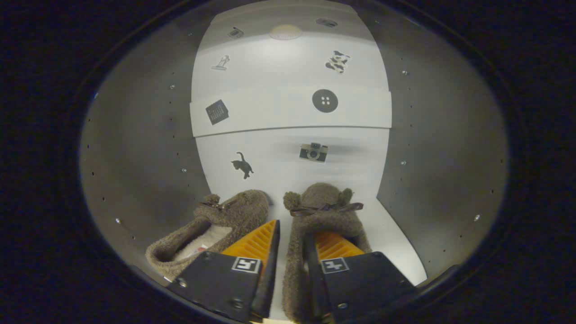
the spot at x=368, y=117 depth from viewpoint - 0.197m
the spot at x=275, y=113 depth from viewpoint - 0.205m
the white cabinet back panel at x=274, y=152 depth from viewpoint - 0.230m
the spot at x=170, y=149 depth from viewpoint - 0.164m
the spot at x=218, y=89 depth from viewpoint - 0.189m
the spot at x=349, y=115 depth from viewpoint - 0.200m
